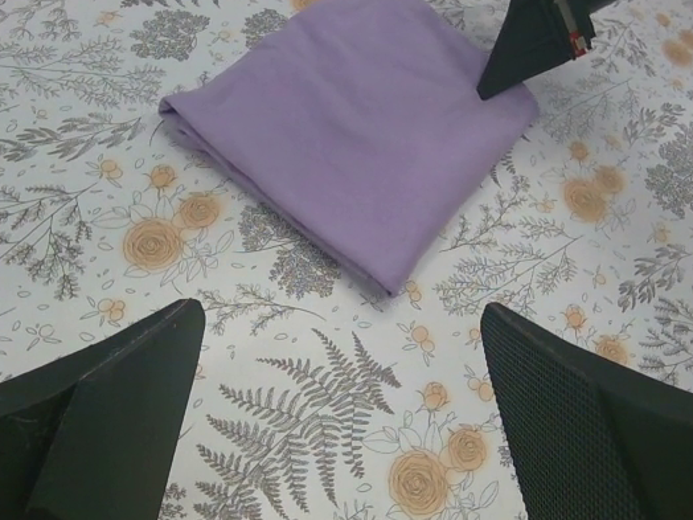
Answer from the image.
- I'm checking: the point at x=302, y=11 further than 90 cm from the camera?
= Nope.
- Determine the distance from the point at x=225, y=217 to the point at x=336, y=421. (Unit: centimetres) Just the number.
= 16.3
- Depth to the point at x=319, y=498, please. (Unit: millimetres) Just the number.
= 315
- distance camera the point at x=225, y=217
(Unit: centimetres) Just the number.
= 37.8
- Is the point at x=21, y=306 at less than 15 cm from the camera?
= Nope.
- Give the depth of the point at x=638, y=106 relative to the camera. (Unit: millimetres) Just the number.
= 536
